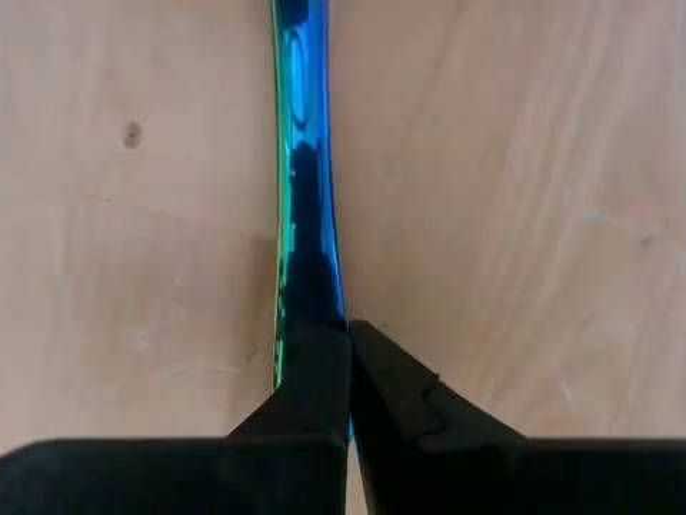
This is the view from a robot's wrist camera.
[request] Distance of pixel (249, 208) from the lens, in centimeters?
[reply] 10.1
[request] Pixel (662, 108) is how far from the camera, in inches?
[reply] 4.3
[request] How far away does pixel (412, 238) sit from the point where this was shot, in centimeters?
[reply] 10.6
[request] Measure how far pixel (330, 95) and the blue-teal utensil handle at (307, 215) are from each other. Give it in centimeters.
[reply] 2.6
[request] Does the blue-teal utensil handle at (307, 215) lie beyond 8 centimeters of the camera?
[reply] Yes.
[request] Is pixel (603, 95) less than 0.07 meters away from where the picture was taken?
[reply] No.
